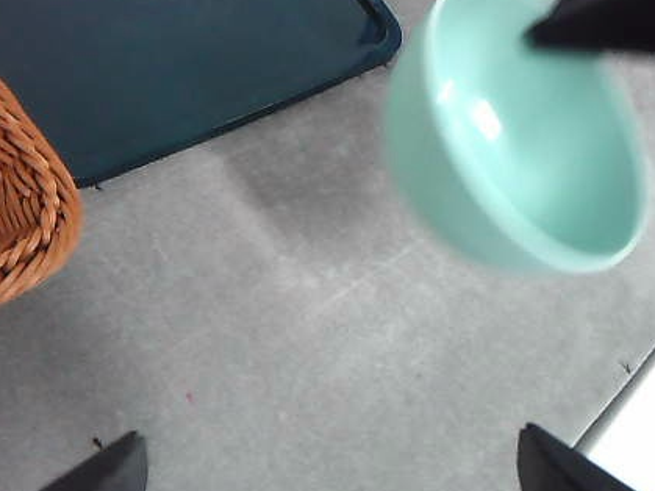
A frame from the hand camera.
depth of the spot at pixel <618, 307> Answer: The camera is 46.4 cm from the spot at pixel <618, 307>.
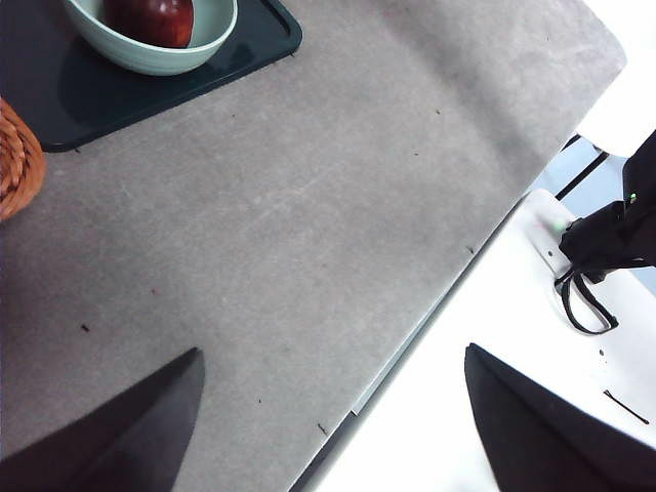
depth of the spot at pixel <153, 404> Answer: The camera is 9.3 cm from the spot at pixel <153, 404>.
